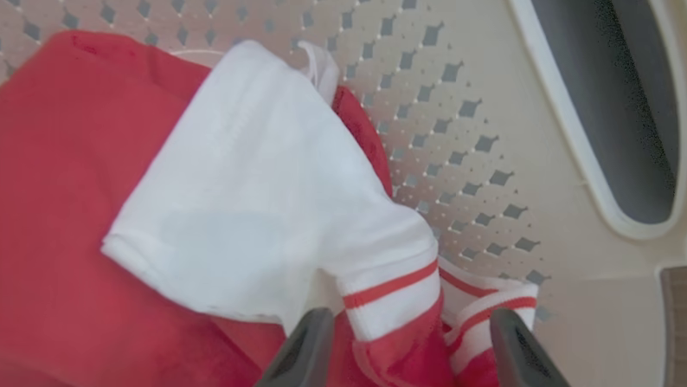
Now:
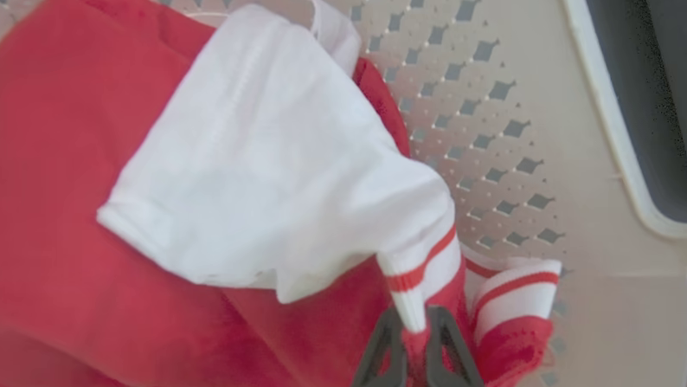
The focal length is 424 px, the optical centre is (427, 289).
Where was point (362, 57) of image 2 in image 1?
[341, 85]
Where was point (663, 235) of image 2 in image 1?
[629, 237]
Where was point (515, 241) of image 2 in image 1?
[494, 252]
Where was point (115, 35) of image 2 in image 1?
[105, 76]
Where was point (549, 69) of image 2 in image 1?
[511, 86]
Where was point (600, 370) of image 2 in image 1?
[580, 372]
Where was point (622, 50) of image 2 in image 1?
[598, 66]
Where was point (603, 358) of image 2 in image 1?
[583, 360]
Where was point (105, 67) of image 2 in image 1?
[96, 106]
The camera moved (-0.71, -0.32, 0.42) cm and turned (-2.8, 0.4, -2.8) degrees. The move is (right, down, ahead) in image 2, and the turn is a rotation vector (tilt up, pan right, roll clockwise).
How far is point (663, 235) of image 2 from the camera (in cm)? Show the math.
In image 1: (629, 237)
Lens distortion: small
Without the rotation = (629, 237) rotated by (2.8, -0.4, 2.8) degrees = (630, 226)
Shift in x = 630 - 663 = -33 px
Pixels from centre = 630 - 427 = 203 px
Depth = (focal length * move right - pixels from centre * move ahead) / shift = (424 * (-0.71) - 203 * 0.42) / (-33) = (-301.04 - 85.26) / (-33) = -386.3 / (-33) = 11.7 cm
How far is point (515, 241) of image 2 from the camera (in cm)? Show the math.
In image 1: (494, 252)
Lens distortion: small
Without the rotation = (494, 252) rotated by (2.8, -0.4, 2.8) degrees = (494, 234)
Shift in x = 494 - 515 = -21 px
Pixels from centre = 494 - 427 = 67 px
Depth = (focal length * move right - pixels from centre * move ahead) / shift = (424 * (-0.71) - 67 * 0.42) / (-21) = (-301.04 - 28.14) / (-21) = -329.18 / (-21) = 15.7 cm
